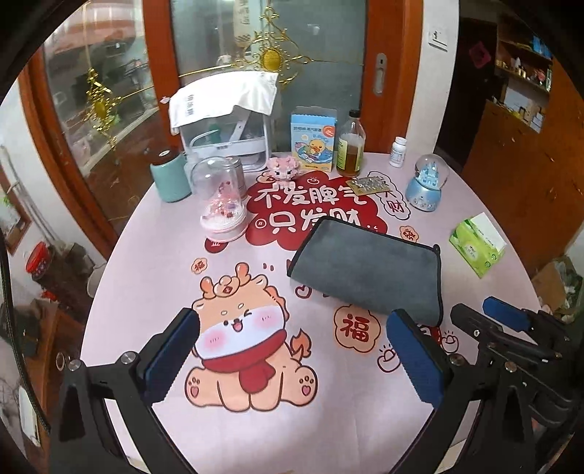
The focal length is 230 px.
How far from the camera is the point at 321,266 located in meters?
0.41

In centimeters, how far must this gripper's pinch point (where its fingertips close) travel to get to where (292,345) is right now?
23.7

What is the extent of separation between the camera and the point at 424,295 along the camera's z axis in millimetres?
361

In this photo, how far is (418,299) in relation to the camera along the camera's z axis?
35.9 cm

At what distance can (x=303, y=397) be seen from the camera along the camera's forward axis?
279 mm

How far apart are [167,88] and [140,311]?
0.67 metres

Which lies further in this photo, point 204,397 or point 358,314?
point 358,314

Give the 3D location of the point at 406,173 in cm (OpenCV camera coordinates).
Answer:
(39.1, -24.8, 66.0)

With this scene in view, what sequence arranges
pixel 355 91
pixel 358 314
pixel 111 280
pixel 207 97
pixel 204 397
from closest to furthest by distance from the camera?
pixel 204 397 < pixel 358 314 < pixel 111 280 < pixel 207 97 < pixel 355 91

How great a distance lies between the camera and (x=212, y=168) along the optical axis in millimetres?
381

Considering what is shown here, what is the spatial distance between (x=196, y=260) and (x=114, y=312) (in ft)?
0.75

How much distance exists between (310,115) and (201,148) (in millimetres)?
311

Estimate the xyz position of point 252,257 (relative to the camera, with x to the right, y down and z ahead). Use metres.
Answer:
(-0.078, 0.021, 0.447)

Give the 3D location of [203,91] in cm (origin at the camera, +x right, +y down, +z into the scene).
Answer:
(-22.6, -40.2, 44.8)

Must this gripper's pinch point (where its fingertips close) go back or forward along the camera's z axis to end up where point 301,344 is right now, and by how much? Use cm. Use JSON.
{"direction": "forward", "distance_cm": 20.4}

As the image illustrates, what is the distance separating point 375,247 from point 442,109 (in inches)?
27.06

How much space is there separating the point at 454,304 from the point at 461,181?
583mm

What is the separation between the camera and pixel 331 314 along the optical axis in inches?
14.43

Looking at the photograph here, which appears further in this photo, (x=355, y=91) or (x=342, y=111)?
(x=342, y=111)

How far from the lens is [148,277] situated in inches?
16.33

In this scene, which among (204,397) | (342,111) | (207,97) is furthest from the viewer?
(342,111)

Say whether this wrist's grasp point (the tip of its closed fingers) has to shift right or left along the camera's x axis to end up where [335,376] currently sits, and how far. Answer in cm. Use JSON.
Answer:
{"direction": "right", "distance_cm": 6.9}

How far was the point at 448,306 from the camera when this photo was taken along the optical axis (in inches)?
14.08

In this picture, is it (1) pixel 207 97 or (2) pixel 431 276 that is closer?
(2) pixel 431 276

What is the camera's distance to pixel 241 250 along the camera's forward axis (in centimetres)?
46.0

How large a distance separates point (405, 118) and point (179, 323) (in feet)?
2.88

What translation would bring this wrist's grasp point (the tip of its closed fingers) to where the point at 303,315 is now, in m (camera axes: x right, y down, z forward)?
(0.021, 0.081, 0.236)
